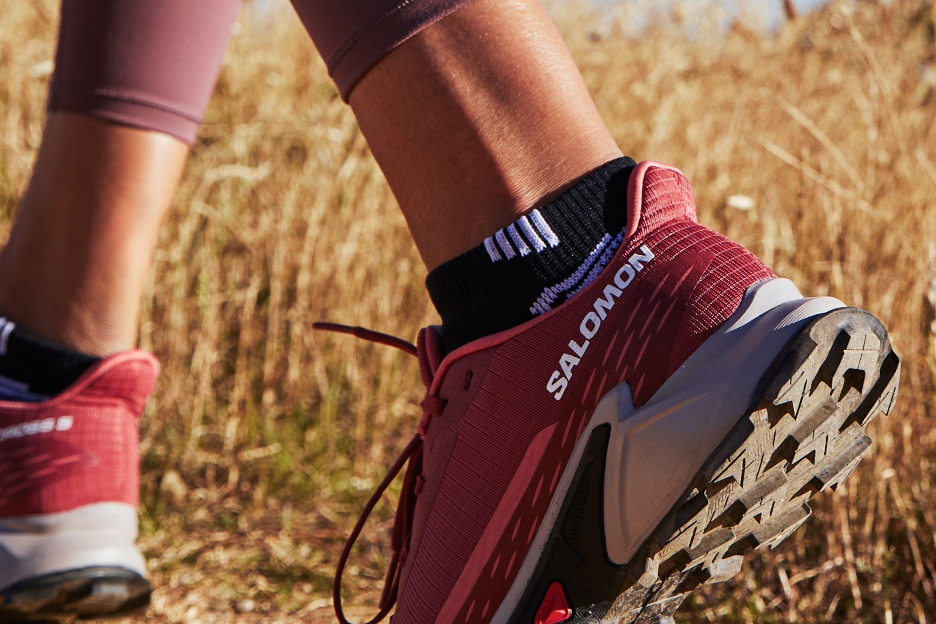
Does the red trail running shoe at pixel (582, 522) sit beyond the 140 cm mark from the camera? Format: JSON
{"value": false}
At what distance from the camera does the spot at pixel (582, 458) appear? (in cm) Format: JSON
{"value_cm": 61.2}
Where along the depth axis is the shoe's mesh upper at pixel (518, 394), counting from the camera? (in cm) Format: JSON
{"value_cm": 63.4}
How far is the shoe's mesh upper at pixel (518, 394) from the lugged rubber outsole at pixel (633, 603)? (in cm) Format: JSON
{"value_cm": 7.8}
